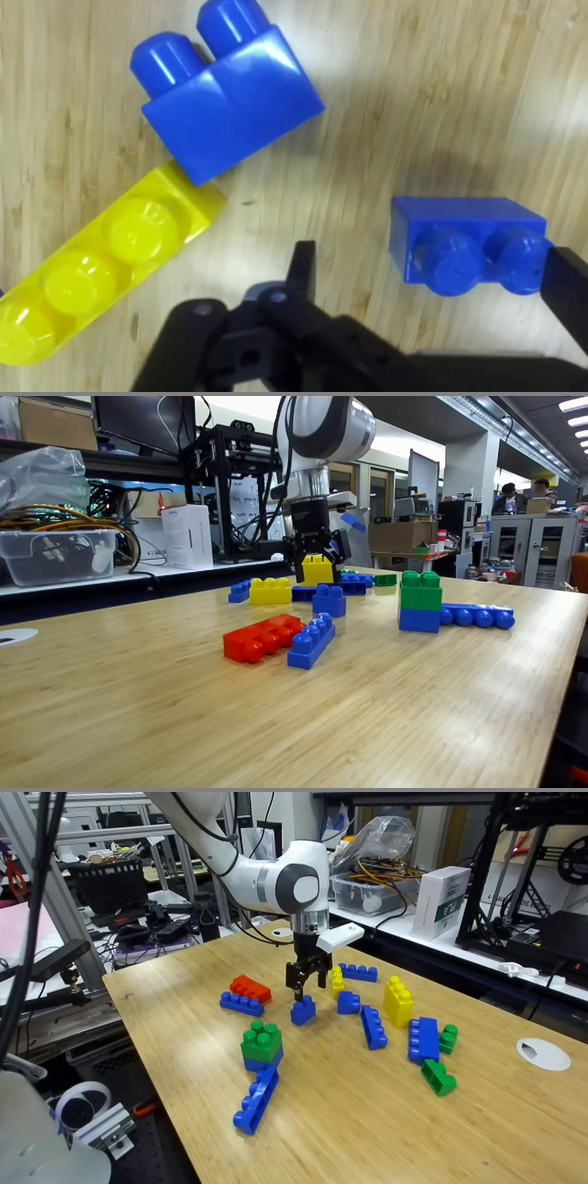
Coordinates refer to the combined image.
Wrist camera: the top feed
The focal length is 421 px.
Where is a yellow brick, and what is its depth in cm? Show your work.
Location: (100, 270)
Edge pixels: (73, 237), (123, 296)
Apparent size = sqrt((123 - 73)^2 + (296 - 237)^2) = 77 px
Physical size ≈ 3.0 cm
Distance from the camera = focal length * physical size / apparent size = 421 * 3.0 / 77 = 16.4 cm
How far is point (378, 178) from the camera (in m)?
0.212
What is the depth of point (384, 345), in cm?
8.9
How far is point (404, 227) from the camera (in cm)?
18.5
